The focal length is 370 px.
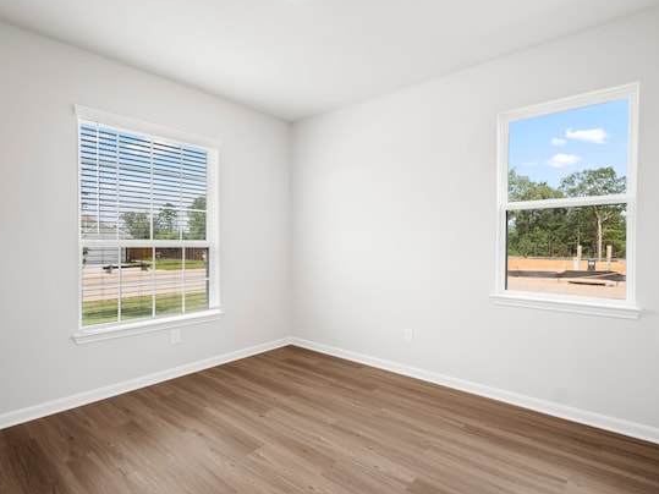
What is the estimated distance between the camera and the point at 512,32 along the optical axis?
2563 millimetres

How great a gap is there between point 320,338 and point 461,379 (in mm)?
1728

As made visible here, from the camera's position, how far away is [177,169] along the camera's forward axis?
145 inches

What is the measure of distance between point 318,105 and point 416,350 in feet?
8.97

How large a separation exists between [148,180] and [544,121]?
3380 mm

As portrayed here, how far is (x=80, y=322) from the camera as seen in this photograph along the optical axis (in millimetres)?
3037

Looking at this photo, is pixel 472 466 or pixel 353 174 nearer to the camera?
pixel 472 466

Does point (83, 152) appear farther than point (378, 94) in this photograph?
No

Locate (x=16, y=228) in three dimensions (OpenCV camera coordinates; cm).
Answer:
(-218, -13, 275)

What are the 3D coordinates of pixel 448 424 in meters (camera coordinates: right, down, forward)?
(0.83, 1.24, 2.56)

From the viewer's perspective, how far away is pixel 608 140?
2.49 metres

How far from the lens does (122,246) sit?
332cm

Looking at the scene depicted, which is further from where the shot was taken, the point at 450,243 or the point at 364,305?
the point at 364,305

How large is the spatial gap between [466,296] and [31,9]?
3.70 meters

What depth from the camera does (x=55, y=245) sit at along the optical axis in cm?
291

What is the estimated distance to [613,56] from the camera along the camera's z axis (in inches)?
94.4

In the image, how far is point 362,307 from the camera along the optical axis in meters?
3.95

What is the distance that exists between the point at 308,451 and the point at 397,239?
2040 millimetres

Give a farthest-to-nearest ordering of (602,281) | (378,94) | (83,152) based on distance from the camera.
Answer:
1. (378,94)
2. (83,152)
3. (602,281)

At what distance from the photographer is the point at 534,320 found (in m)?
2.75

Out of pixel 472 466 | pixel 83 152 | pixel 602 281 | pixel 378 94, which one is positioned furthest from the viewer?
pixel 378 94

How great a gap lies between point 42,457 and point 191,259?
6.24 feet

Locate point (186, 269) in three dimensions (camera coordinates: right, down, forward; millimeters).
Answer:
(-1404, 224, 3787)
